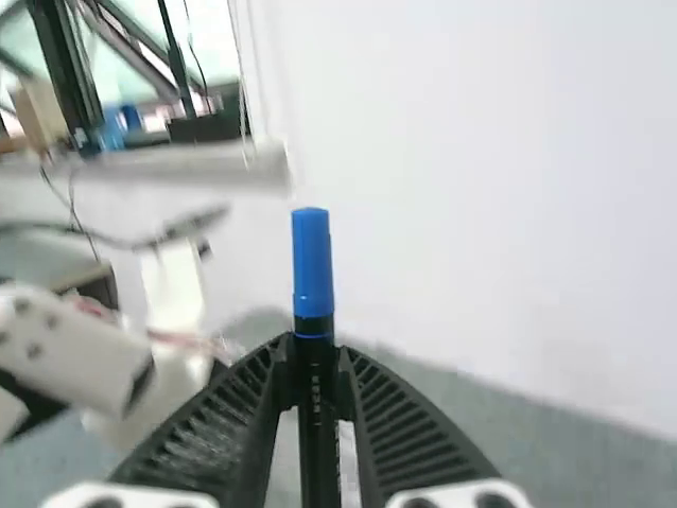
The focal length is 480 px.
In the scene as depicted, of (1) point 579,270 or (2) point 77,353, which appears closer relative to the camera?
(2) point 77,353

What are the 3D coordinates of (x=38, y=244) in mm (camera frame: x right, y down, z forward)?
(-831, -26, 1350)

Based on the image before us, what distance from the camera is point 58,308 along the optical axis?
0.506ft

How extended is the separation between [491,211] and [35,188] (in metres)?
1.201

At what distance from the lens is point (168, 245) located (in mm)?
216

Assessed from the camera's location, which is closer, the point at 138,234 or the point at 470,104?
the point at 470,104

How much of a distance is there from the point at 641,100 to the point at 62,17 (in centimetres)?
125.1

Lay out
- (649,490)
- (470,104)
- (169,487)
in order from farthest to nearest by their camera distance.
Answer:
(470,104) > (649,490) > (169,487)

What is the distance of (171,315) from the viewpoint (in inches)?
8.06

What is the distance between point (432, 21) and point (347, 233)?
0.261 m

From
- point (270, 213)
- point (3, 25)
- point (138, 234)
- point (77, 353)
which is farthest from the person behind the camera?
point (3, 25)

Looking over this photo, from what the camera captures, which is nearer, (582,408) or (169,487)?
(169,487)

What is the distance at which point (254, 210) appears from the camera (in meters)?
0.715

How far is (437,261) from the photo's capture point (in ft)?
1.751

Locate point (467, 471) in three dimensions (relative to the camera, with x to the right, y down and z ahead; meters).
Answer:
(0.022, 0.036, 0.080)

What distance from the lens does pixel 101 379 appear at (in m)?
0.160

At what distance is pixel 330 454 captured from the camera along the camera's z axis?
0.126 meters

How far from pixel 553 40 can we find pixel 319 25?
10.15 inches

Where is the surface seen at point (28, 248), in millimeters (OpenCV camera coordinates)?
(-850, -15, 1334)

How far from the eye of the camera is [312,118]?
0.584m

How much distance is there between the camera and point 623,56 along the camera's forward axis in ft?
1.189

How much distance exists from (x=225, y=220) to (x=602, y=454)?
0.589 metres

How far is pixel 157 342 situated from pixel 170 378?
1.6 cm
